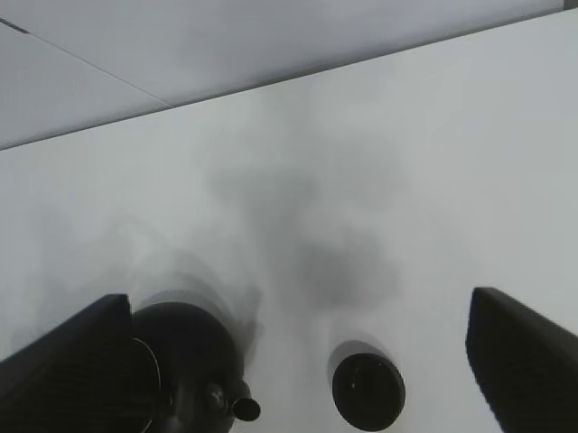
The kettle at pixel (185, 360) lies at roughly 13 in from the camera.
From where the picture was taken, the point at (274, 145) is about 17 in away.
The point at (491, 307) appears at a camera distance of 4 in.
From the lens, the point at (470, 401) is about 12 in away.
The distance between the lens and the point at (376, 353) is 14 in.
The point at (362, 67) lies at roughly 16 in from the camera.
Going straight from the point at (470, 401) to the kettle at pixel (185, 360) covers 8 in.
